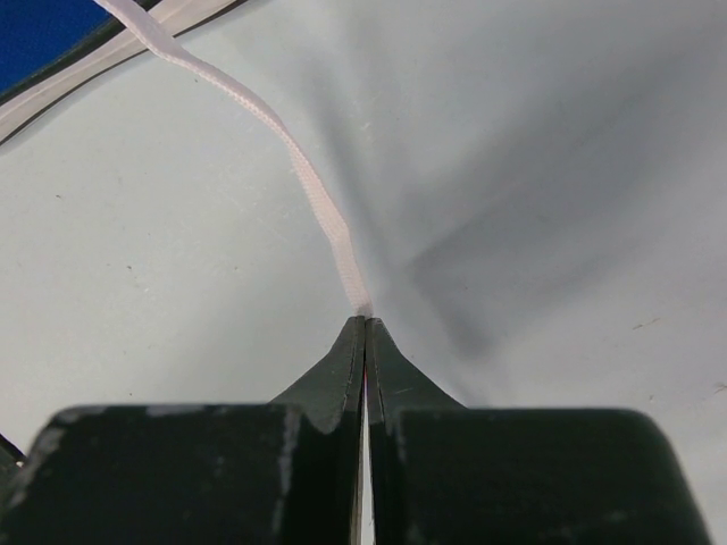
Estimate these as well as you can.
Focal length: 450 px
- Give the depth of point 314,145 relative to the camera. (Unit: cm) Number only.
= 15.4
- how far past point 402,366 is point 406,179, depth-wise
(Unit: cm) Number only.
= 5.4
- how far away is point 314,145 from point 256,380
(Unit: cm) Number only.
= 10.5
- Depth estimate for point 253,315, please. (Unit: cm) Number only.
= 18.3
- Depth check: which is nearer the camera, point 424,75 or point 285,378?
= point 424,75
